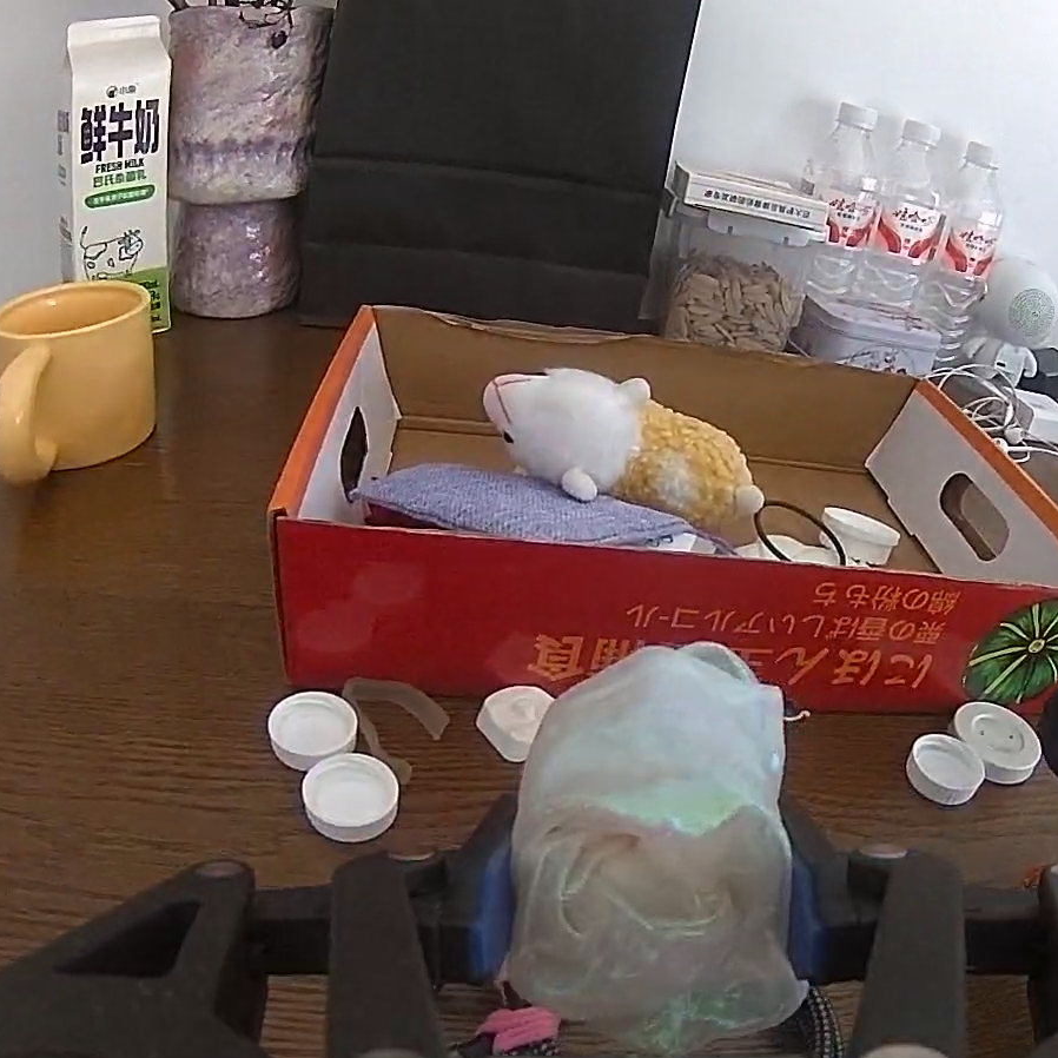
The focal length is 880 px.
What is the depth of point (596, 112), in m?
0.546
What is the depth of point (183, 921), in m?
0.082
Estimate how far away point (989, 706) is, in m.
0.348
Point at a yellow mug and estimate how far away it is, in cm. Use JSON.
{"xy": [65, 376], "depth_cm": 35.3}
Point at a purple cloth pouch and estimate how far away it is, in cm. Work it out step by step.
Position in the image: (515, 513)
Edges: (365, 483), (684, 536)
Span in pixels = √((684 - 365)² + (536 - 483)²) = 323 px
True span ≈ 12.5 cm
Distance = focal length · true span / span in pixels = 880 · 12.5 / 323 = 34.1 cm
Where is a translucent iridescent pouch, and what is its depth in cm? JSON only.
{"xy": [655, 826], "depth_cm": 11.3}
